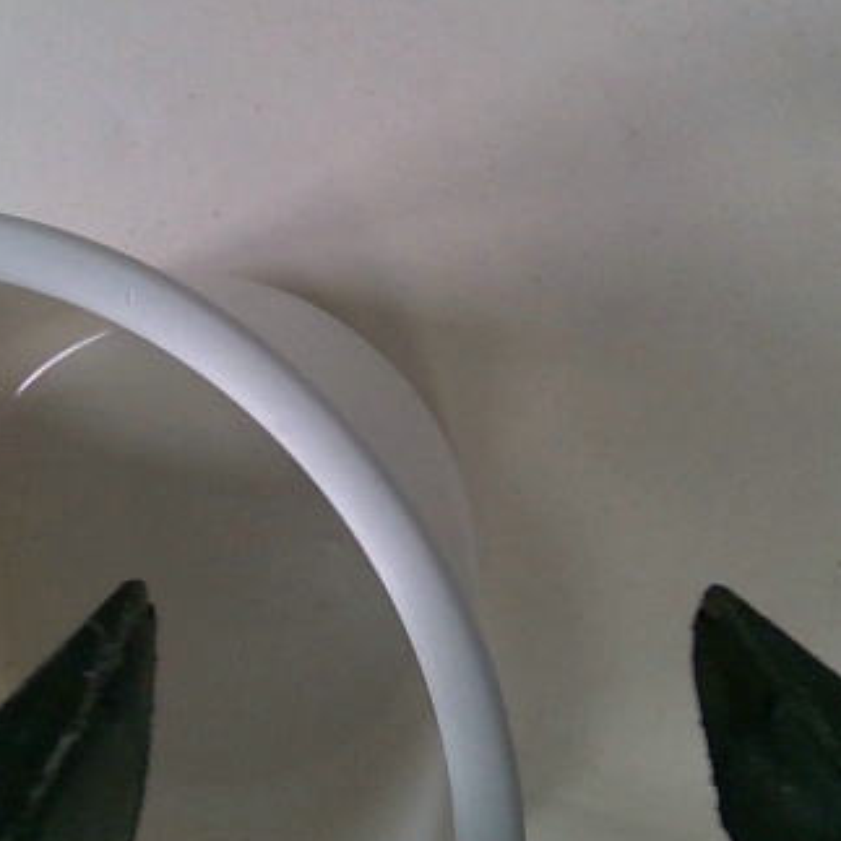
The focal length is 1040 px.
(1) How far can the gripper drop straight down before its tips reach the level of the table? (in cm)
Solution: About 5.7 cm.
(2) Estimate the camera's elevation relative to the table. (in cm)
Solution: About 15.6 cm.
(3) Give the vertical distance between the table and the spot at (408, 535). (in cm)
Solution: About 8.7 cm.
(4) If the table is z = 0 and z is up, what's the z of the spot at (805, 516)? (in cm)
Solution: About 0.0 cm.
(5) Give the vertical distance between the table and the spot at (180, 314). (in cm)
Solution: About 8.8 cm.
